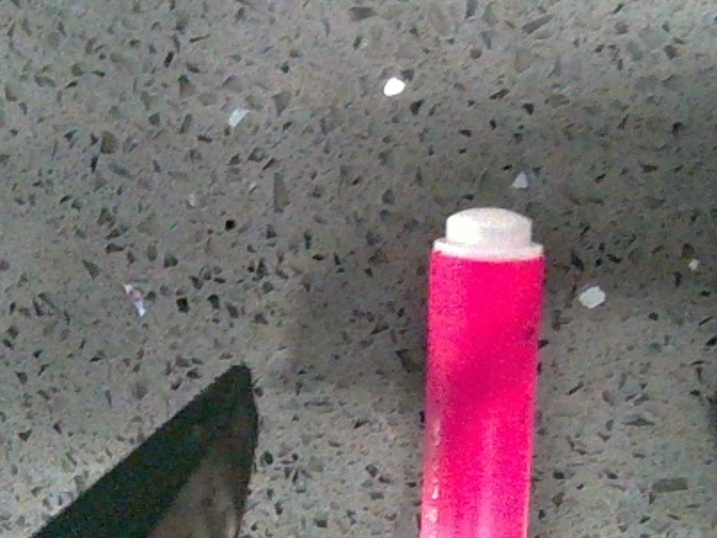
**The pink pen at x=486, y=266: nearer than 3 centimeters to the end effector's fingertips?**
Yes.

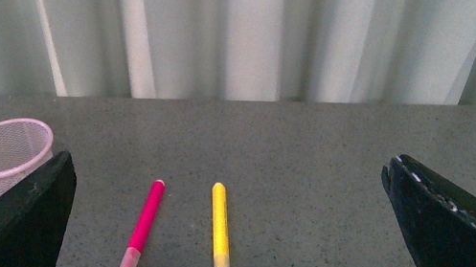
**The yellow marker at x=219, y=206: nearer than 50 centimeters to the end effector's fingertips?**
Yes.

